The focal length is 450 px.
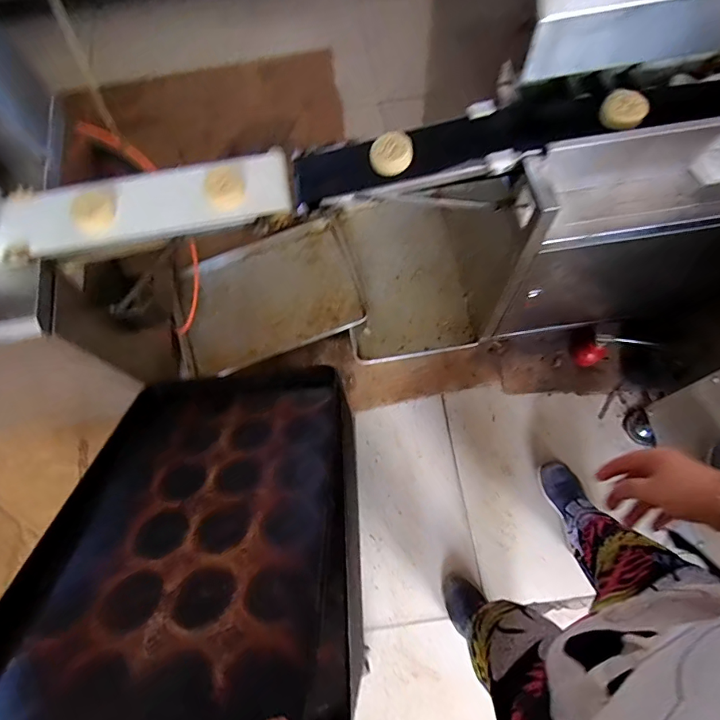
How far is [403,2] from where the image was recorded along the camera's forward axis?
1995 mm

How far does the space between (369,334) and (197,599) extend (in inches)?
39.24

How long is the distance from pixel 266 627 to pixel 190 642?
0.288 ft

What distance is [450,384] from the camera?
1388mm

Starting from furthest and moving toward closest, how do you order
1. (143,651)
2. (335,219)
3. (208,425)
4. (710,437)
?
(335,219)
(710,437)
(208,425)
(143,651)

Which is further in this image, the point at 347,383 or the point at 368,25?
the point at 368,25

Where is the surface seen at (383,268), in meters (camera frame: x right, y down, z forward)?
(0.081, -0.315, 1.551)

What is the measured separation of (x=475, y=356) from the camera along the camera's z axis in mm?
1372

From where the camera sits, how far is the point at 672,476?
46.9 centimetres

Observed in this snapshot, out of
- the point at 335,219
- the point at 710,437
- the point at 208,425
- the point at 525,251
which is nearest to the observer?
the point at 208,425

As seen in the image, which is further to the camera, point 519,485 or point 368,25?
point 368,25

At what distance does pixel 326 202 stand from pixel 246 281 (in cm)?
76.8

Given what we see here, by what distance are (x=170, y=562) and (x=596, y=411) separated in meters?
1.198

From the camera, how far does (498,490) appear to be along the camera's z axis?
1.265 metres

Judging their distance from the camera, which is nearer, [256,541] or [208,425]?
[256,541]

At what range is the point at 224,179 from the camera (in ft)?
2.715

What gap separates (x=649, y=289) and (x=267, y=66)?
5.127ft

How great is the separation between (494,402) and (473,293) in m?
0.335

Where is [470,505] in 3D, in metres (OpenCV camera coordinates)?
(0.312, 0.411, 1.264)

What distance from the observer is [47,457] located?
1341mm

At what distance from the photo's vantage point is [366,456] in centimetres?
130.0

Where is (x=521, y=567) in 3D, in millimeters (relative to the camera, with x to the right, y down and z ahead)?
(430, 553, 1191)

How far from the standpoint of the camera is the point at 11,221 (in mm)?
831
